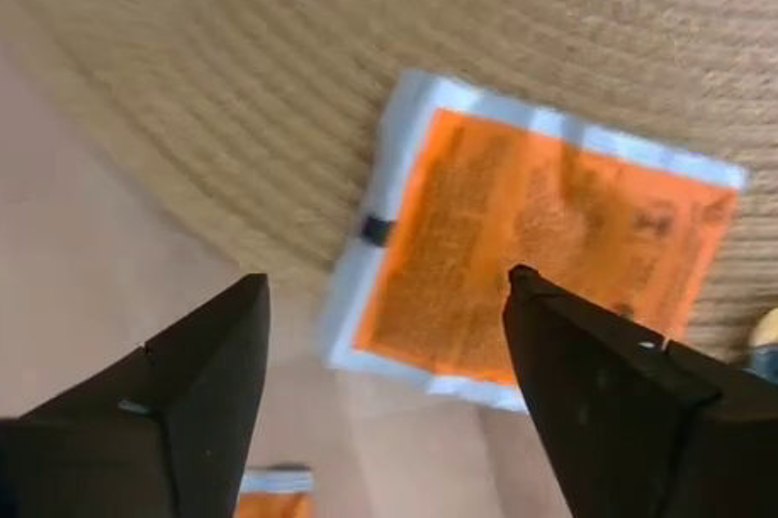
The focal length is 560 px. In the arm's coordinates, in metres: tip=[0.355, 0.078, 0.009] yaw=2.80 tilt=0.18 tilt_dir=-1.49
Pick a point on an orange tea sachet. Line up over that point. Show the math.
Orange tea sachet: pixel (527, 255)
Where the gripper would land: (396, 284)
Error right in the picture ≈ 0.027 m
Error up in the picture ≈ 0.007 m
Picture right, in the arm's axes = (cos(yaw), sin(yaw)) = (cos(2.80), sin(2.80)) = (-0.942, 0.335)
Picture up, in the arm's axes = (-sin(yaw), cos(yaw)) = (-0.335, -0.942)
Move = error right × picture right + error up × picture up = 0.027 × (-0.942, 0.335) + 0.007 × (-0.335, -0.942) = (-0.028, 0.002) m
Target = tip + move = (0.355, 0.078) + (-0.028, 0.002) = (0.327, 0.080) m
Length of the move = √((-0.028)² + 0.002²) = 0.028 m
Already lined up (within 0.02 m)? 0.028 ≥ 0.02, so no
